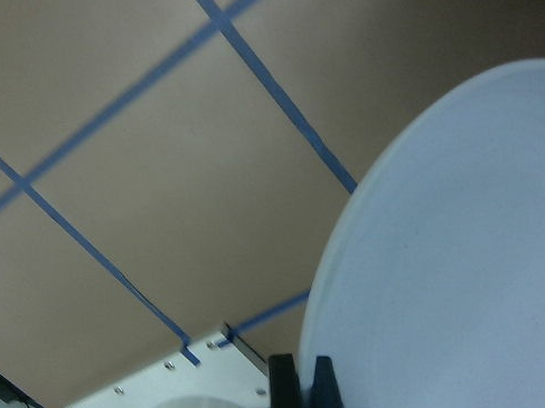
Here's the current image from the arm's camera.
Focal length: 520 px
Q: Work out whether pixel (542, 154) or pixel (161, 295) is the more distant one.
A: pixel (161, 295)
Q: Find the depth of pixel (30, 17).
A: 0.372m
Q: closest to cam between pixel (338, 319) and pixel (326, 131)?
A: pixel (338, 319)
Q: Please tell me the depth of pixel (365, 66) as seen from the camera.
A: 0.376m
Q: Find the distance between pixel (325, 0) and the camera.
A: 0.350m
